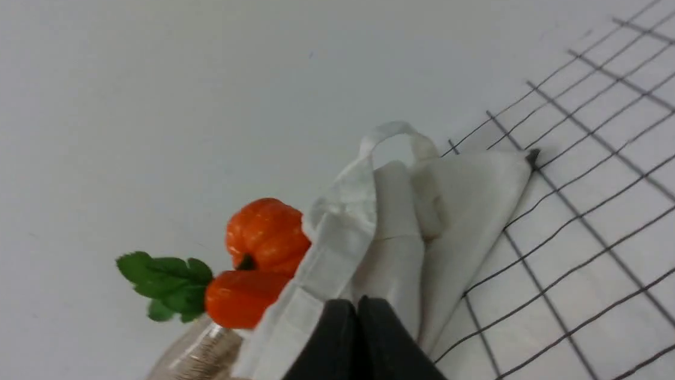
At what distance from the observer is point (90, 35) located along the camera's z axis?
52.8 centimetres

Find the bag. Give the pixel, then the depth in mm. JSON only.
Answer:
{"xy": [400, 231], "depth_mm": 406}

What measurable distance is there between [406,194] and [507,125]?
0.198 metres

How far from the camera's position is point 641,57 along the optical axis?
19.43 inches

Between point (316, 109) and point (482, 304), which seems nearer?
point (482, 304)

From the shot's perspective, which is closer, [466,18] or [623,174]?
[623,174]

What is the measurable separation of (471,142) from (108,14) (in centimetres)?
39.0

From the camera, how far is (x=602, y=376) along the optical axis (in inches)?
11.70

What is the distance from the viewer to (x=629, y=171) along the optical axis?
0.398 meters

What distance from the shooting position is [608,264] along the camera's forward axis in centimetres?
35.0

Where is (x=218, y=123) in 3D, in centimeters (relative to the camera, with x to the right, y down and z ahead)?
(-12.9, -7.2, 58.7)

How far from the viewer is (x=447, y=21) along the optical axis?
55.7 cm

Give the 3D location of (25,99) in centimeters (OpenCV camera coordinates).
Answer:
(-31.7, -9.2, 55.1)

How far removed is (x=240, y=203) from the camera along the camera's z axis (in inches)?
25.14

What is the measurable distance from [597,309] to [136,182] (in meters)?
0.481

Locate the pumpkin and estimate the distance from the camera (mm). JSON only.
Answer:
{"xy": [266, 233], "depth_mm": 421}

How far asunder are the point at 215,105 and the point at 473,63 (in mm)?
277

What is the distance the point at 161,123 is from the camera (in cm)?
58.0
